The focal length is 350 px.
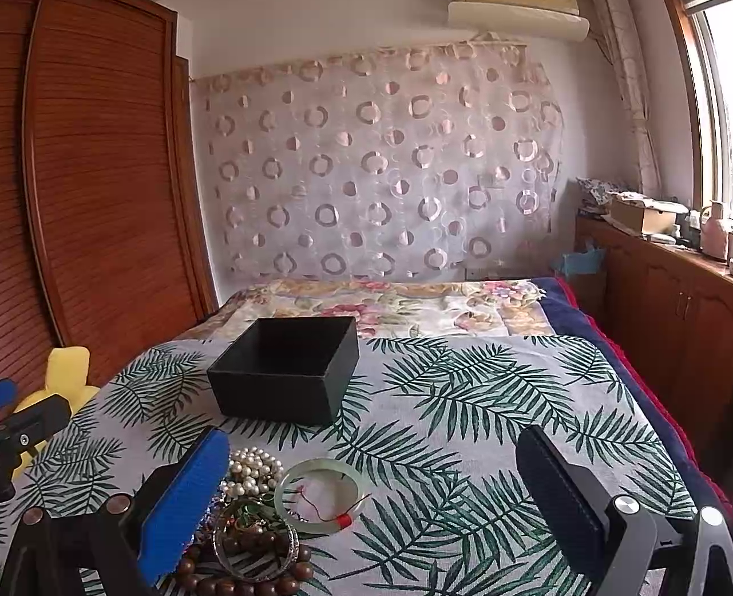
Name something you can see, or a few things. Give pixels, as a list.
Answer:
- silver bangle (255, 556)
- wooden cabinet (690, 301)
- pale jade bangle (318, 496)
- open black box (286, 370)

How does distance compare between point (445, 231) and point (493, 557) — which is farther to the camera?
point (445, 231)

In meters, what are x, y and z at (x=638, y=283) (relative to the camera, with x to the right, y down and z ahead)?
(1.268, -0.102, 1.292)

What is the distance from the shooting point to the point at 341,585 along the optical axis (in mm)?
162

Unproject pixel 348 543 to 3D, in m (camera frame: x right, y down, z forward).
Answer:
(-0.013, 0.163, 0.193)

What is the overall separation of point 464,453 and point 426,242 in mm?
1981

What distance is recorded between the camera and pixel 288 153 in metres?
2.06

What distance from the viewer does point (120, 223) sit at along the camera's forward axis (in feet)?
3.12

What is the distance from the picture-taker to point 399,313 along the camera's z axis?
1.28 m

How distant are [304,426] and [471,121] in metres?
2.06

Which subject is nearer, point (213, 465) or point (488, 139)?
point (213, 465)

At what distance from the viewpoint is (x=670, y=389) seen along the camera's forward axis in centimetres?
100.7

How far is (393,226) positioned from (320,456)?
1.98 meters

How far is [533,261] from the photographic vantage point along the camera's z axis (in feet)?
6.79

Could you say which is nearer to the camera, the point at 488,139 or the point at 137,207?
the point at 137,207

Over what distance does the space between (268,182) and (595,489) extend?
2.33m

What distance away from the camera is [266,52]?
1.84 metres

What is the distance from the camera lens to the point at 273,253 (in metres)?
2.30
